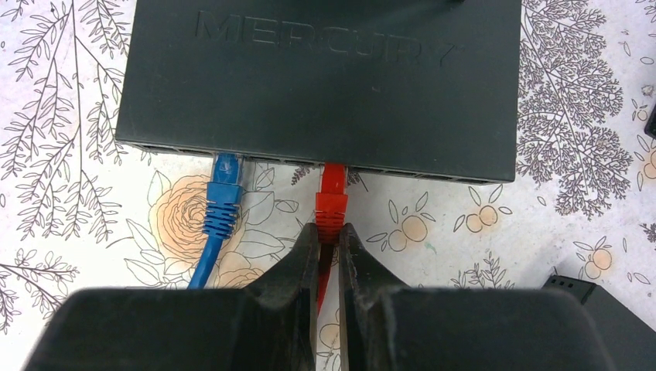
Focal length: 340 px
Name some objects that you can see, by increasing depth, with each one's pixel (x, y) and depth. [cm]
black plastic part: [630, 343], 13.2 cm
black plastic part: [416, 88], 13.3 cm
blue ethernet cable: [224, 192], 13.8 cm

